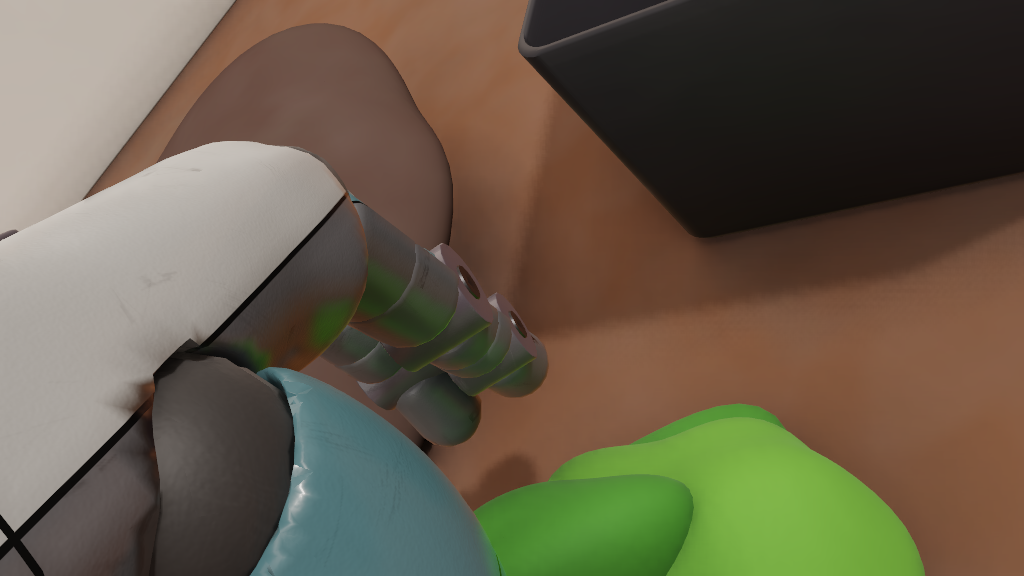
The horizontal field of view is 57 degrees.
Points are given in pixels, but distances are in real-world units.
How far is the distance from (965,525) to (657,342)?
10.8 centimetres

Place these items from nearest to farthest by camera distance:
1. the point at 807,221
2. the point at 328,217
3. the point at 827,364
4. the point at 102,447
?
the point at 102,447 < the point at 328,217 < the point at 827,364 < the point at 807,221

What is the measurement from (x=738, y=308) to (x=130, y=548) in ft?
0.776

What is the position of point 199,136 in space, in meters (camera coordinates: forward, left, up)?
(0.391, 0.129, 0.063)

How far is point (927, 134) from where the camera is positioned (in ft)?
0.828

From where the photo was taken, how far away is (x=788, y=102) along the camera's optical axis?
250 mm

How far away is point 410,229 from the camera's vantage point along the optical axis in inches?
12.50

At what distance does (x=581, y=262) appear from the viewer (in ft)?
1.128

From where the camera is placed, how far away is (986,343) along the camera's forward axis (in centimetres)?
24.4

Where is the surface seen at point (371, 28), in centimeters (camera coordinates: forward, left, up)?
(54.5, 8.1, 15.0)

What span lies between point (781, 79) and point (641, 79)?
36mm

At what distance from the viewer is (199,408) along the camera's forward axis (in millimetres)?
93

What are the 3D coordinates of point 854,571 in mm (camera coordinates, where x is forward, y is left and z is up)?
(178, -64, -53)

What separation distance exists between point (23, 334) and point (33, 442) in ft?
0.036

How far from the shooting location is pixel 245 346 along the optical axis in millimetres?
110

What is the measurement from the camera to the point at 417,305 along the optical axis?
189 mm

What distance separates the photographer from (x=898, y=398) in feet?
0.817

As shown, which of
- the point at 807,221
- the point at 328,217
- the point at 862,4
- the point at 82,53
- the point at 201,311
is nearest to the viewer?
the point at 201,311

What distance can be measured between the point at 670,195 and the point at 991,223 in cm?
9.0

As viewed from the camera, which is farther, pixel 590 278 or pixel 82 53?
pixel 82 53

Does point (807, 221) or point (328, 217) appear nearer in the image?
point (328, 217)

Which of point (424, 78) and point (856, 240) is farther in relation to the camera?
point (424, 78)

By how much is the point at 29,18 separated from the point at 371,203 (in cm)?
41.5
